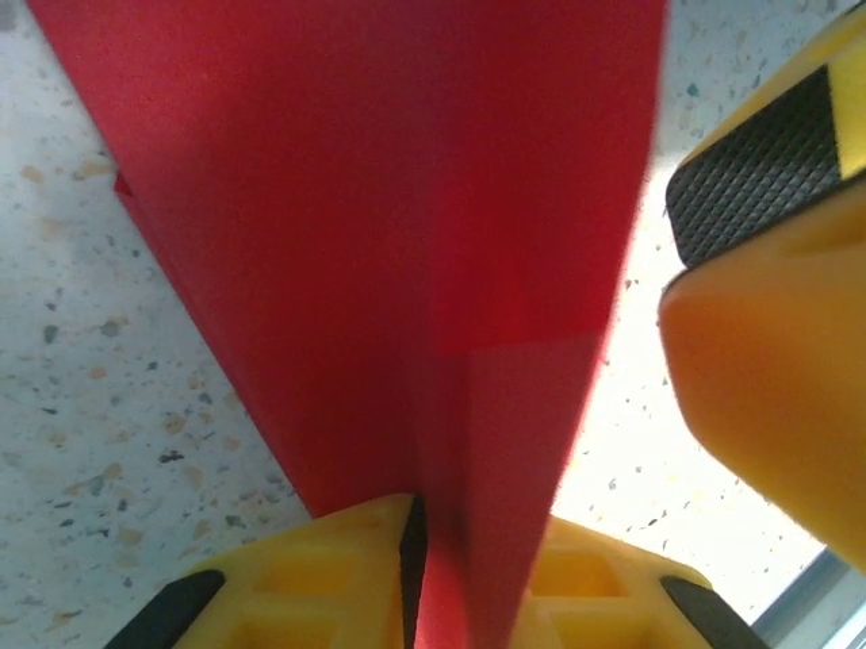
Q: how do i move the hand so it points straight at the paper at pixel (406,245), left/right and up/down
[A] left: 1 cm, then up: 5 cm
[B] left: 1 cm, then down: 5 cm
A: A
